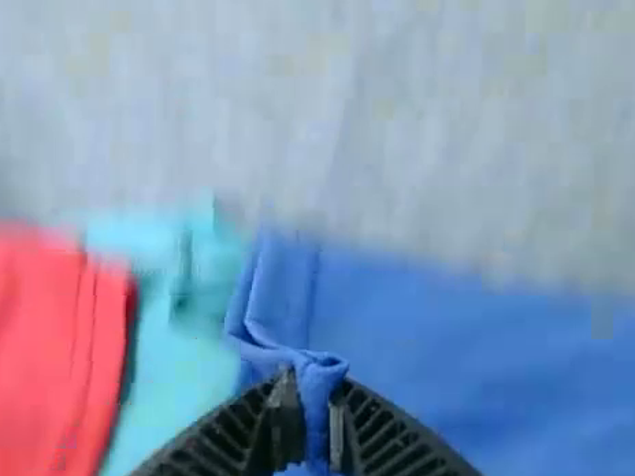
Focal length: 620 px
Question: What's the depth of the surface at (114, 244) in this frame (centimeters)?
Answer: 21.1

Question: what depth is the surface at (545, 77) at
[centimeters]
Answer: 25.3

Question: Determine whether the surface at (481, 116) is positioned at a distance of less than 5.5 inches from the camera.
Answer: No

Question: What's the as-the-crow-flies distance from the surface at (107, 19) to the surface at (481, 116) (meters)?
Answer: 0.152

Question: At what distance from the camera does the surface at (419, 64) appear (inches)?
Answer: 9.9

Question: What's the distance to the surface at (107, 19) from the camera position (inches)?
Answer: 9.9

